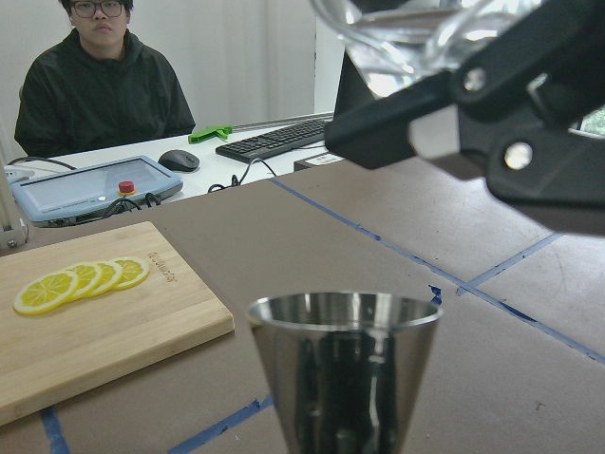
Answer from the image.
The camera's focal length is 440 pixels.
> Estimate the distance from the camera to the steel jigger located at (345, 370). Reply in plain English.
That's 0.12 metres.
> Estimate the distance from the camera to the spot at pixel (359, 66). Reply in plain English.
That's 0.14 metres.
> Estimate the distance from the camera to the spot at pixel (228, 407). Reply in plain English.
That's 0.33 metres.
> Estimate the distance from the camera to the spot at pixel (135, 388). Reply in plain English.
That's 0.35 metres.
> Estimate the distance from the camera to the spot at pixel (71, 330). Reply in plain English.
That's 0.38 metres.
> Estimate the distance from the camera to the spot at pixel (590, 45). Reply in plain English.
That's 0.08 metres.
